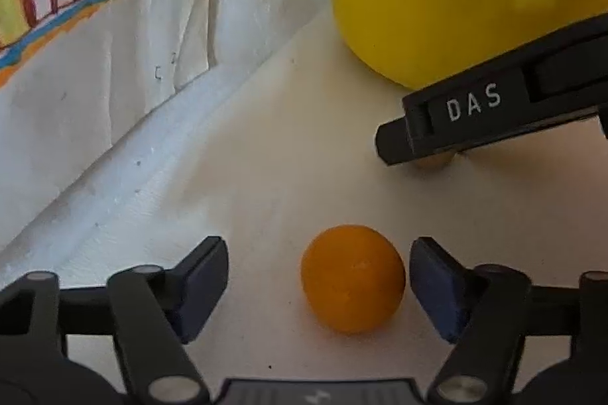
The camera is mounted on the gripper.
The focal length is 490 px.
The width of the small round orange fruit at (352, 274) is 3.3 cm.
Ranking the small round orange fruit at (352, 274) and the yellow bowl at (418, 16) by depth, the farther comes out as the yellow bowl.
